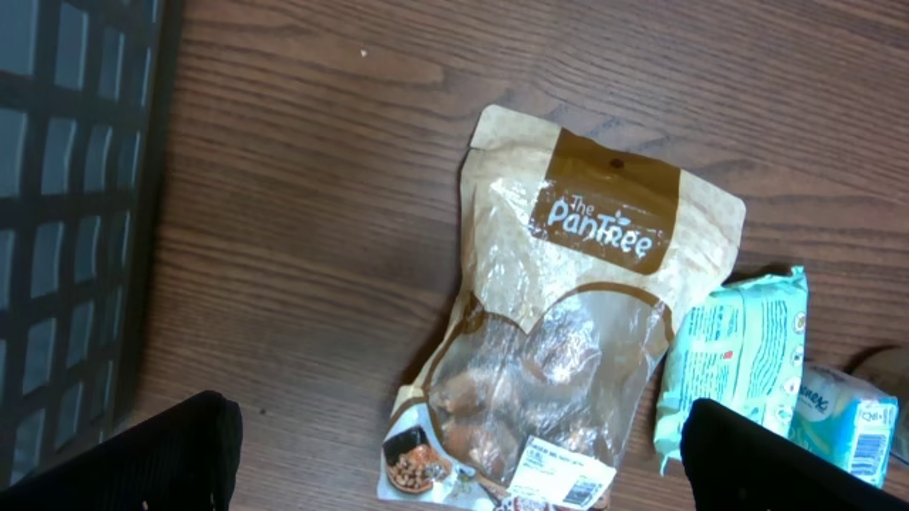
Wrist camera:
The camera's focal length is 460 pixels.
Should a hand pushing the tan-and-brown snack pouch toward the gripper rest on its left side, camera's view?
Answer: no
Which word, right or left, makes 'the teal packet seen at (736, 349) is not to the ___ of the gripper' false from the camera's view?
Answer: right
